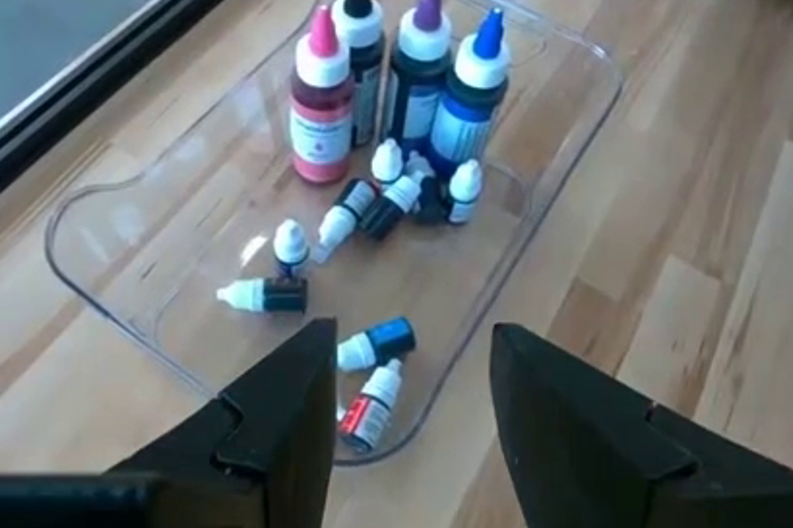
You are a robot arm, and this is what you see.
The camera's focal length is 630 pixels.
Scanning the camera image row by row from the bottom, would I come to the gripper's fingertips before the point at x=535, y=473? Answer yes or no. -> No
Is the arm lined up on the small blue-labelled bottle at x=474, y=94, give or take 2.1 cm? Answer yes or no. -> No
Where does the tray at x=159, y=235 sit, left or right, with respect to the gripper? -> left
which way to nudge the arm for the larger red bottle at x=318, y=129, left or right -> left
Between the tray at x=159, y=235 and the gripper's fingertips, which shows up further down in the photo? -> The gripper's fingertips
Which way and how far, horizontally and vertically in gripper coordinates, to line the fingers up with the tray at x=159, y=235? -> Left 13.4 cm, down 6.6 cm
